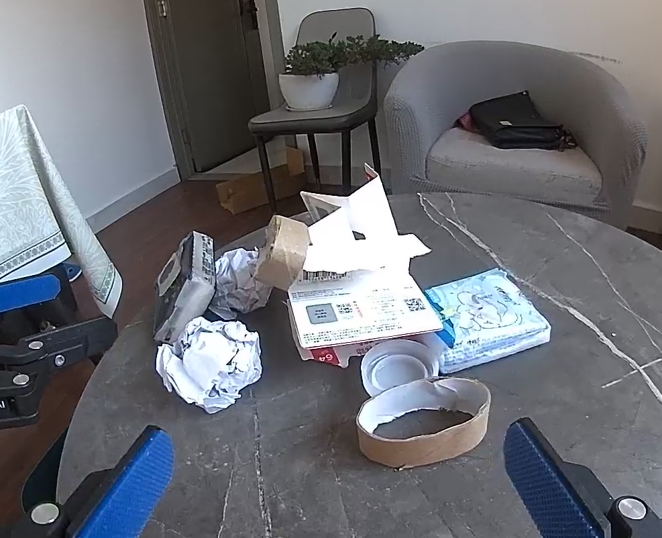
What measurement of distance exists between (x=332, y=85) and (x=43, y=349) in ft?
4.75

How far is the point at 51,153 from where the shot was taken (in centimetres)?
162.3

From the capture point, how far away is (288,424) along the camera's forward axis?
7.59 inches

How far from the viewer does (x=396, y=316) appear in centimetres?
21.1

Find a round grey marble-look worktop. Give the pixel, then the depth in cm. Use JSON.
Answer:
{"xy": [573, 283], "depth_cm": 26.5}

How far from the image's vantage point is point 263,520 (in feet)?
0.49

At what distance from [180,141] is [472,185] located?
1.89 m

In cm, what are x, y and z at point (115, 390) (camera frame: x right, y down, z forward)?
(-13.4, 7.3, 22.2)

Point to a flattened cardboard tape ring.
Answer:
(422, 420)

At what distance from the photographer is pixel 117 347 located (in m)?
0.26

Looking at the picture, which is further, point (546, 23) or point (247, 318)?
point (546, 23)

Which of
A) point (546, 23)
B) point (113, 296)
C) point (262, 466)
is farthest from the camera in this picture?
point (546, 23)

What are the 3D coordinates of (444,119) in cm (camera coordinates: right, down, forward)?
(35.3, -47.6, 120.8)

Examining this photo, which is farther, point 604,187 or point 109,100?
point 109,100

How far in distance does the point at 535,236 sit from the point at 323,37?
4.926 ft

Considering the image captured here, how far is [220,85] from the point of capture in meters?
2.43

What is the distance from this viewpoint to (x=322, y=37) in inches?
58.96

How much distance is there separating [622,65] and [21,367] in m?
1.74

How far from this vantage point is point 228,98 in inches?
99.34

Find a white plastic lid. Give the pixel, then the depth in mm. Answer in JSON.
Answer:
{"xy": [399, 363], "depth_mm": 211}
